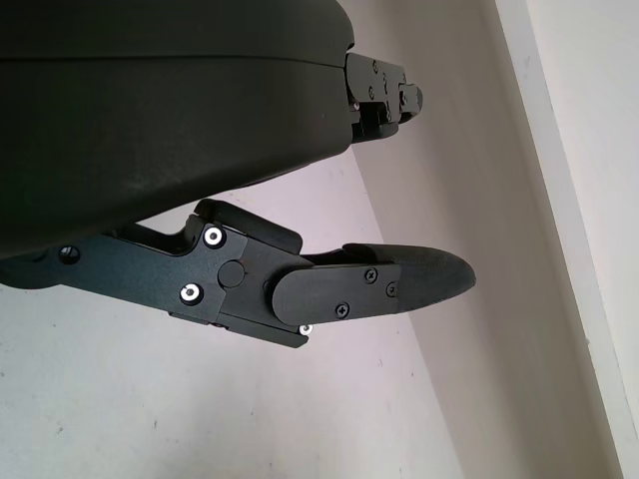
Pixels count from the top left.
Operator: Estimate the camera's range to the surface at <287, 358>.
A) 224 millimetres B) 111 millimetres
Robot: A
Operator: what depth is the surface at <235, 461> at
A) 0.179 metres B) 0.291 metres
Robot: A
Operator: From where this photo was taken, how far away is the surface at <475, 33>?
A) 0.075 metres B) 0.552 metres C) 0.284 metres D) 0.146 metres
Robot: C
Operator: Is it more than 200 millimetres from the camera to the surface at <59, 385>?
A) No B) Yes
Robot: A
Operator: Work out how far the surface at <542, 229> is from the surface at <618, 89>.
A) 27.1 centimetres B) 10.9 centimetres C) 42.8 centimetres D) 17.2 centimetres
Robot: B
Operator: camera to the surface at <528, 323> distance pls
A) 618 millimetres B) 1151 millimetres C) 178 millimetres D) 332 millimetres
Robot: D
